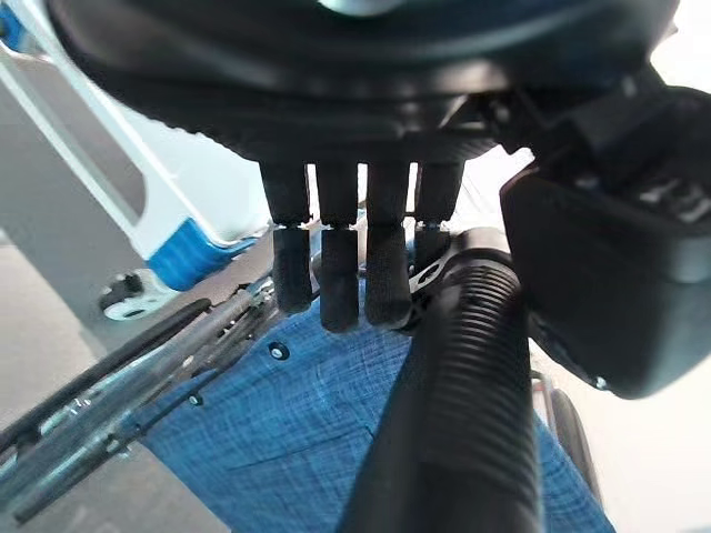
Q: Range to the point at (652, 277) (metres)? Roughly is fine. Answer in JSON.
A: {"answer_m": 0.06}
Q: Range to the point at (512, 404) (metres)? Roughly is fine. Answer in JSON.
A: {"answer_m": 0.06}
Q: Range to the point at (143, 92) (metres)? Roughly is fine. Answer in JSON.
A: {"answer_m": 0.07}
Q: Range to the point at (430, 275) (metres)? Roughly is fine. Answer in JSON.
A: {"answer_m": 0.13}
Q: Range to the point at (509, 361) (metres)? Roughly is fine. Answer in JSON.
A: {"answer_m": 0.07}
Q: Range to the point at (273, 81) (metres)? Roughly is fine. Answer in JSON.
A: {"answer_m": 0.06}
